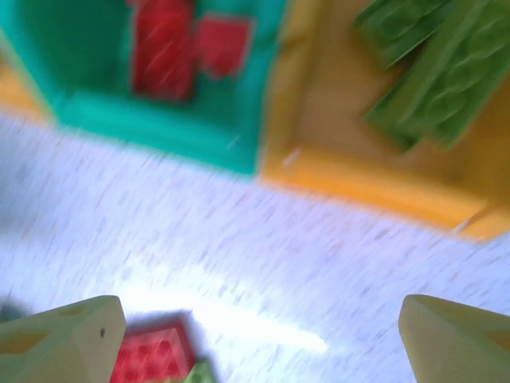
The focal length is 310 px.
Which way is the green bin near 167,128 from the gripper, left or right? left
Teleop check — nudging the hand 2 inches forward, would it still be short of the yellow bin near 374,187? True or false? true
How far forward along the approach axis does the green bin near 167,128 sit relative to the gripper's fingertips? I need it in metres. approx. 0.089 metres
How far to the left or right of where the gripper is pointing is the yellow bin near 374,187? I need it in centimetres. 5.5 centimetres right
